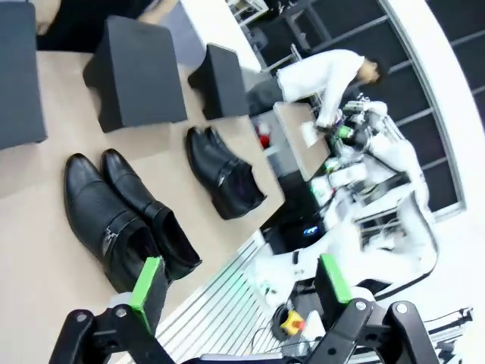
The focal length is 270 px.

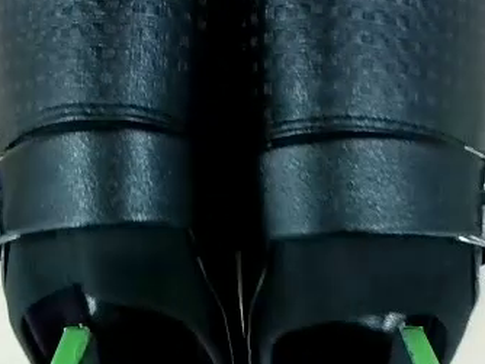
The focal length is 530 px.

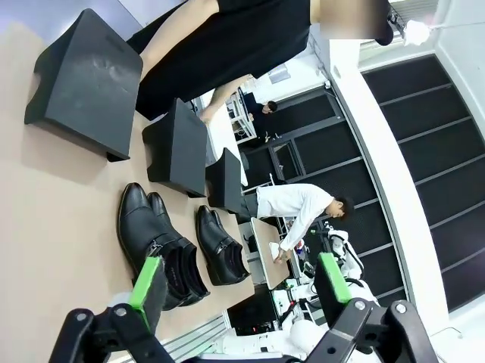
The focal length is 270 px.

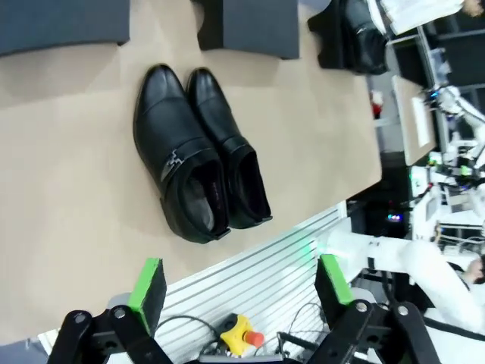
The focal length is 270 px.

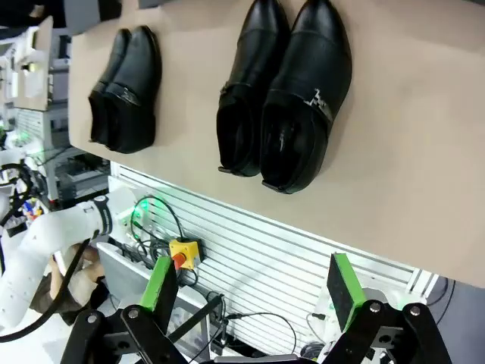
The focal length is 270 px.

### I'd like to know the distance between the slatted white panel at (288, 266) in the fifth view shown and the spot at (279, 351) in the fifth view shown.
0.33 meters

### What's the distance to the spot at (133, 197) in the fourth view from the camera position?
0.38 meters

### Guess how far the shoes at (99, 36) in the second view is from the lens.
0.11 meters

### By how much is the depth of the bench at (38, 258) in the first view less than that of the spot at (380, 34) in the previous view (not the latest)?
0.28 meters

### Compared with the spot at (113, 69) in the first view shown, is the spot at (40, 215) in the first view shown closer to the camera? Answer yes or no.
yes

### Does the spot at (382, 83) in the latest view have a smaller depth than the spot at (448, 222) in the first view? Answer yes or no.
yes

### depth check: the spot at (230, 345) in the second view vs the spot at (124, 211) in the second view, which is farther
the spot at (230, 345) in the second view

